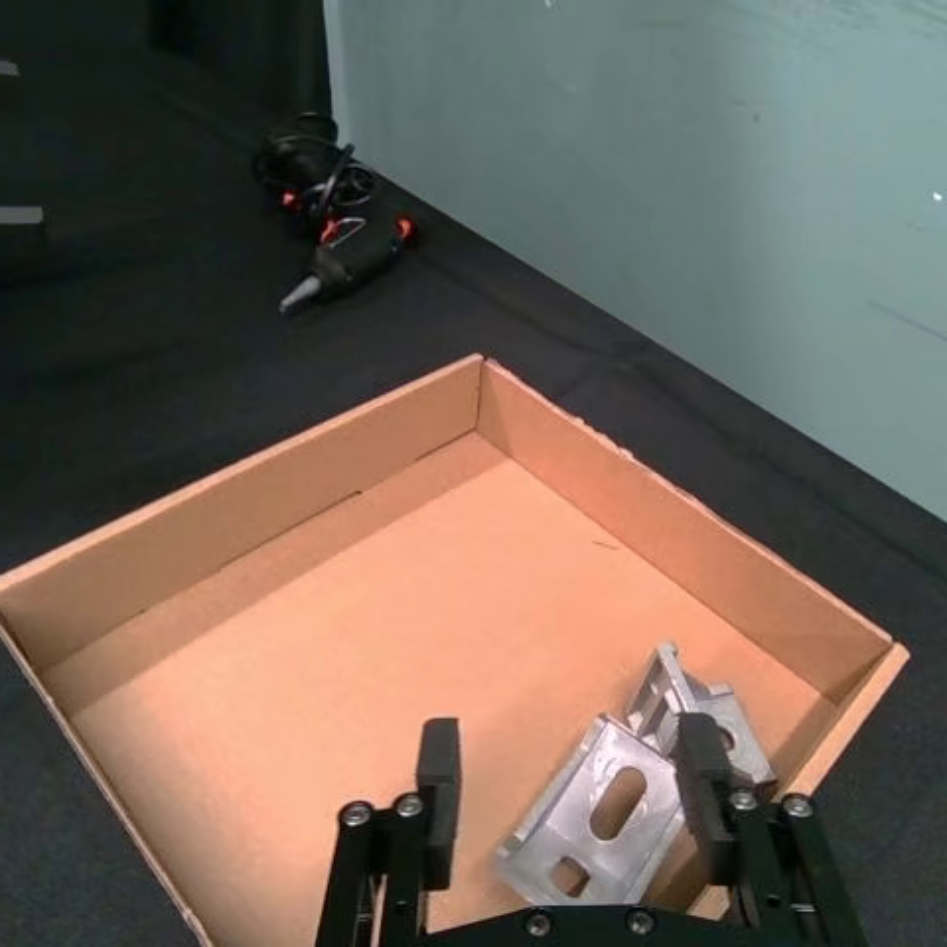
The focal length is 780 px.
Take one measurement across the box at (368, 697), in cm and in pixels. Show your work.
Physical size ≈ 21.5 cm
Opposite edges: (119, 813), (734, 529)
Apparent size = sqrt((734 - 119)^2 + (813 - 529)^2) = 677 px
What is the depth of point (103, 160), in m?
0.512
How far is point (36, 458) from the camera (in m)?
0.312
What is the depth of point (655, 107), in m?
0.681
